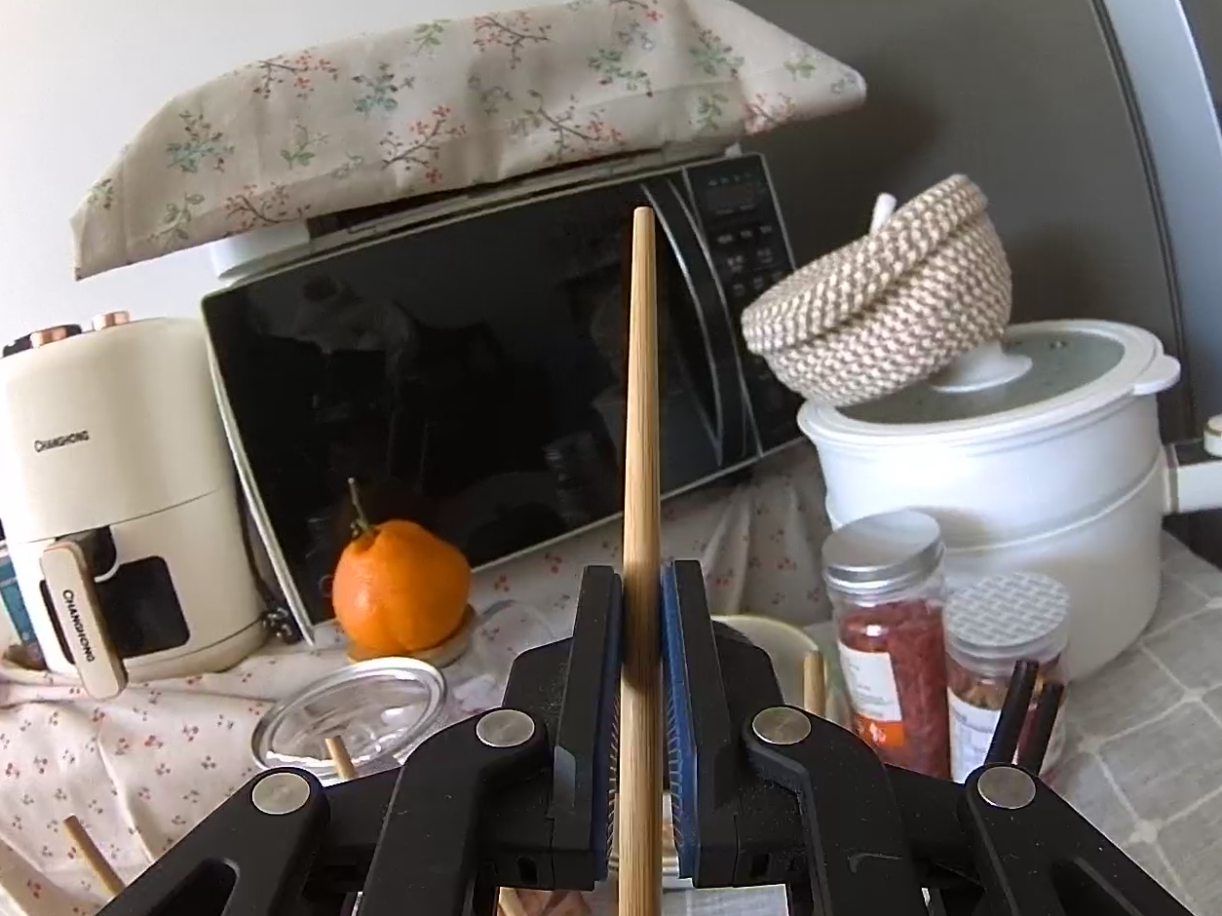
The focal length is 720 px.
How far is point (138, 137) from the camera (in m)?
0.362
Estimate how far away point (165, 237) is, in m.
0.363
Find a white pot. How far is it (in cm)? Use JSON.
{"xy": [1035, 456], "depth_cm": 31.2}
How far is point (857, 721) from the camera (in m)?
0.325
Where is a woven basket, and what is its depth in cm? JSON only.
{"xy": [916, 293], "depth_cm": 36.2}
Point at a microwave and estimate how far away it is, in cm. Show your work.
Position in the image: (444, 363)
Edges: (458, 213), (581, 528)
Span in the image = sqrt((581 - 458)**2 + (528 - 213)**2) = 338 px
Actual span ~ 25.0 cm
Distance = focal length * actual span / span in the image = 720 * 25.0 / 338 = 53.3 cm
